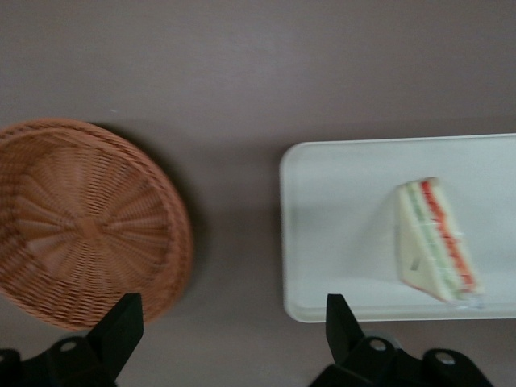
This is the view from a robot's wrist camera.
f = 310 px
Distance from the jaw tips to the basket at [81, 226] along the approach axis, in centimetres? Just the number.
26.6
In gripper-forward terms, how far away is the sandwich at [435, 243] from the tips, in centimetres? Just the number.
19.1
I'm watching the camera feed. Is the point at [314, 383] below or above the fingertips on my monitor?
below
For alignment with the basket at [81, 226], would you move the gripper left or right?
left
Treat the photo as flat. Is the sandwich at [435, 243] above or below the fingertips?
above
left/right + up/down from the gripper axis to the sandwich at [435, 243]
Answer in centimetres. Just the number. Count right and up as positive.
+21.5, -3.2
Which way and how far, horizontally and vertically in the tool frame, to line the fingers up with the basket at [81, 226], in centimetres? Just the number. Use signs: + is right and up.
-23.3, -3.1
